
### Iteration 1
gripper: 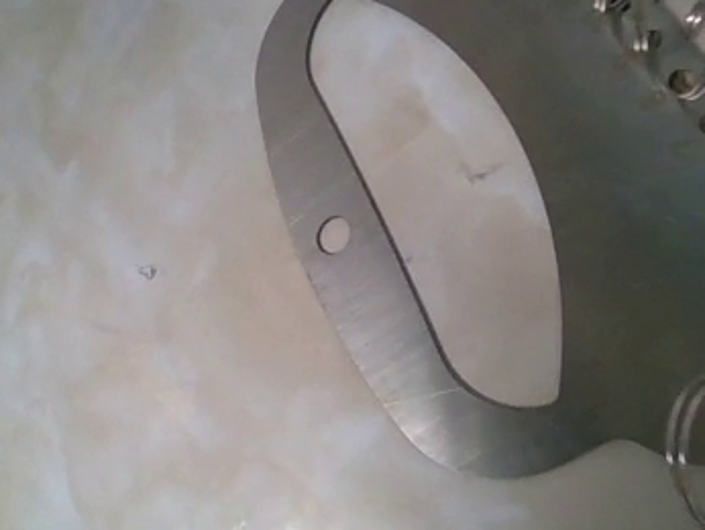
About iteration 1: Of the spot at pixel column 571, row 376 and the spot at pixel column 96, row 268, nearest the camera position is the spot at pixel column 571, row 376.
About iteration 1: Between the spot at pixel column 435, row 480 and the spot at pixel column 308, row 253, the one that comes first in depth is the spot at pixel column 435, row 480.

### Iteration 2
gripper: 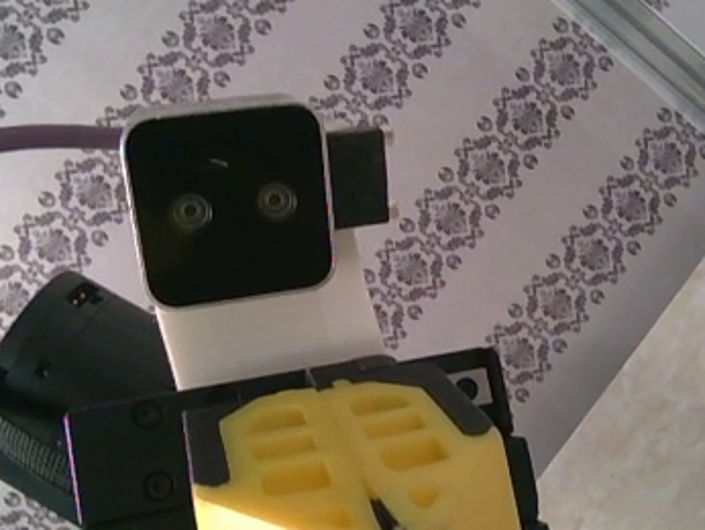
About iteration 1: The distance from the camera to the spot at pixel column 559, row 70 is 15cm.
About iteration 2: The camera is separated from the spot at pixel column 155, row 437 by 17cm.

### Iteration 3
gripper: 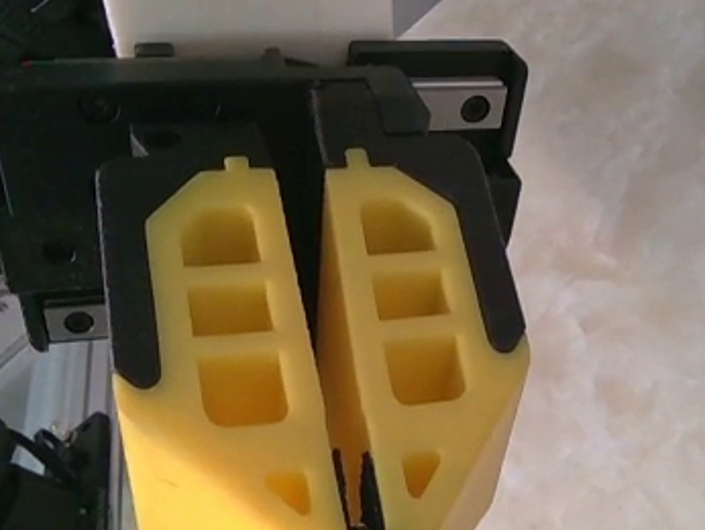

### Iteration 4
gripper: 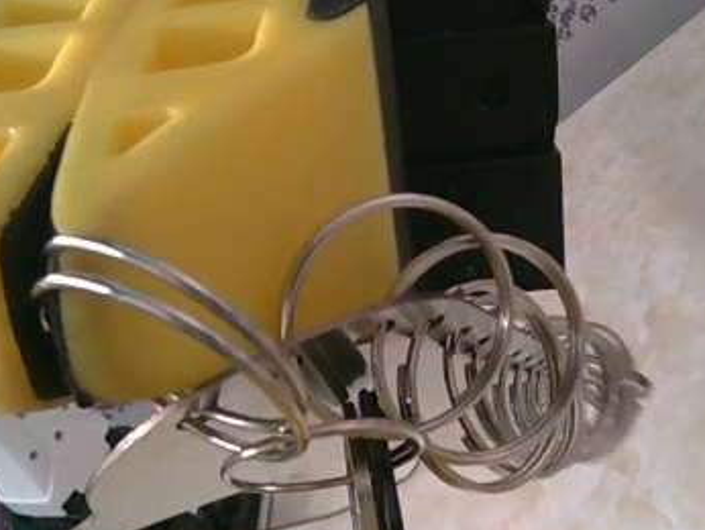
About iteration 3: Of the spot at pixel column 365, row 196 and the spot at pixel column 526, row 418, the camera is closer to the spot at pixel column 365, row 196.
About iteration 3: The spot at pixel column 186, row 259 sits 11cm from the camera.
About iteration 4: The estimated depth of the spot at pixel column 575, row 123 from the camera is 65cm.
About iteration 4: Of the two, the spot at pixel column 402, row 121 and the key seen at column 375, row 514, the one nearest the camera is the key seen at column 375, row 514.
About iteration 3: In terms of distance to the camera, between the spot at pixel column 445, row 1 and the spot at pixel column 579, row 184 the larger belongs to the spot at pixel column 445, row 1.
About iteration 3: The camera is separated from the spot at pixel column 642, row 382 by 35cm.
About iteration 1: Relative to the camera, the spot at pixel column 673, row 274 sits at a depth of 13cm.
